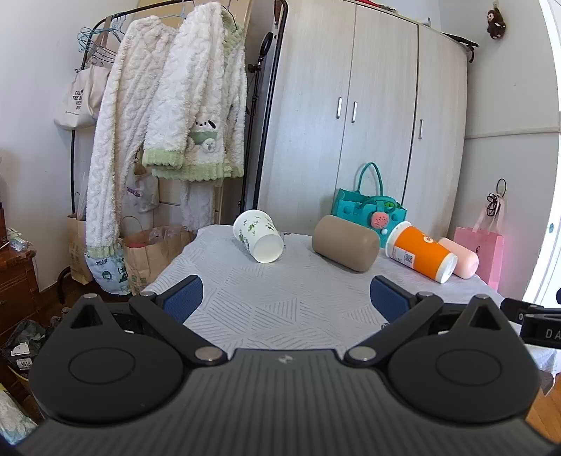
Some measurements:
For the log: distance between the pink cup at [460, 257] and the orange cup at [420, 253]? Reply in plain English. The actual distance between the pink cup at [460, 257] and the orange cup at [420, 253] is close to 10.8 cm.
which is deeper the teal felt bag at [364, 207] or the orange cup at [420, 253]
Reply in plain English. Checking the teal felt bag at [364, 207] against the orange cup at [420, 253], the farther from the camera turns out to be the teal felt bag.
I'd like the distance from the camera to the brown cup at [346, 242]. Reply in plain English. The distance from the camera to the brown cup at [346, 242] is 42.0 cm.
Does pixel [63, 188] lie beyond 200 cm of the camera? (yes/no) no
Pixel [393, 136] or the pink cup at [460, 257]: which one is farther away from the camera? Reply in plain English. Of the two, pixel [393, 136] and the pink cup at [460, 257], the farther is pixel [393, 136].
